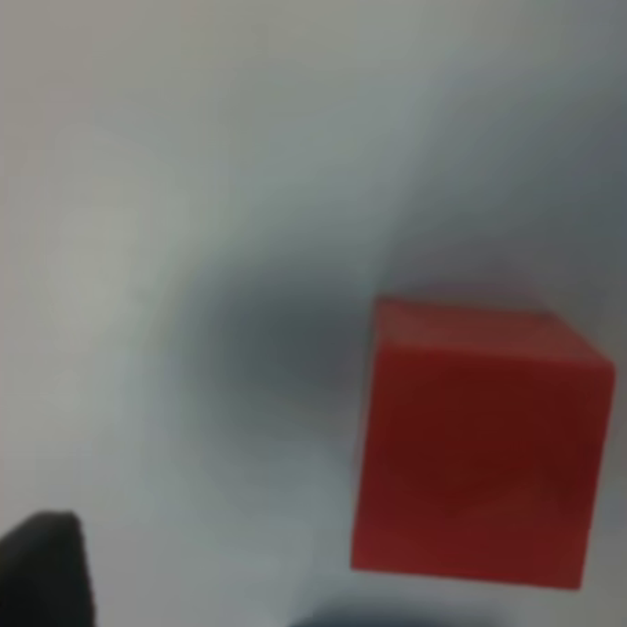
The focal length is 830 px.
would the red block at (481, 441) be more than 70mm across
no

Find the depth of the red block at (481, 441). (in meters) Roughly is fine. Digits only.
0.13

